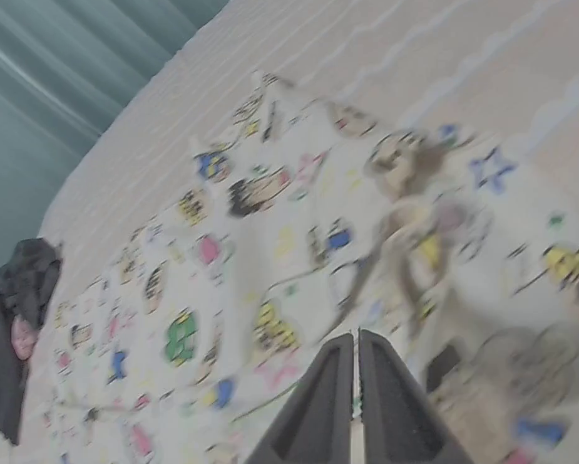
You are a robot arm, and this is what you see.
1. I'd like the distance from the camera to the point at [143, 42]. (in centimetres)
128.2 centimeters
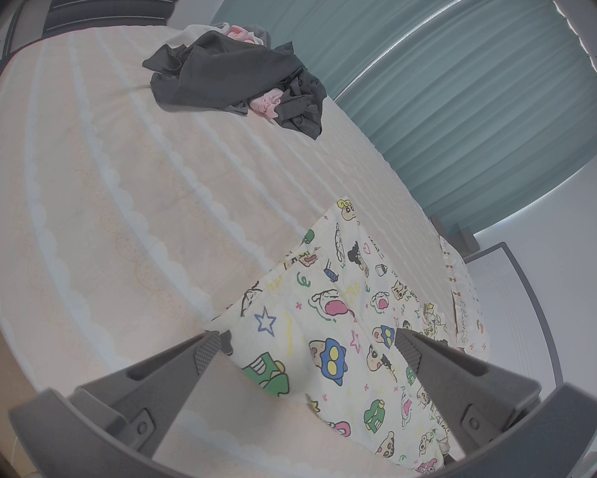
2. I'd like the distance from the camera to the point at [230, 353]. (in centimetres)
12.2 centimeters
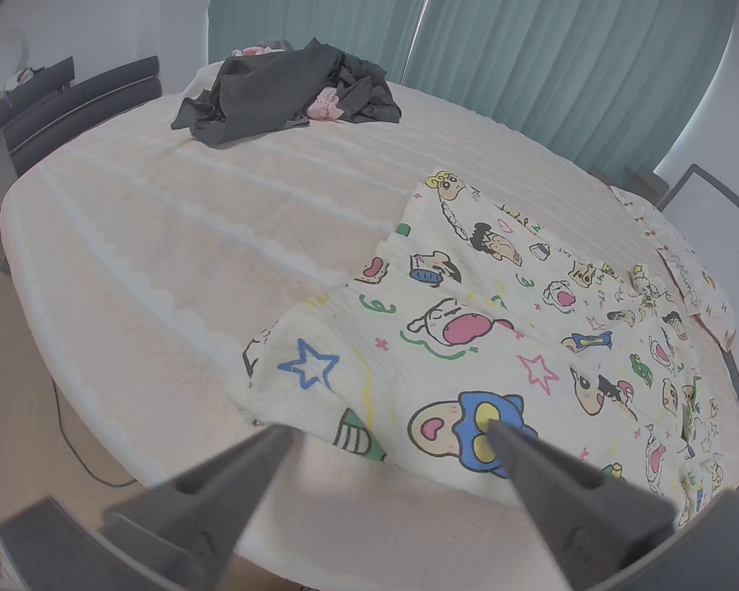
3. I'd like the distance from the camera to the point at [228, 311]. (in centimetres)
13.7 centimeters
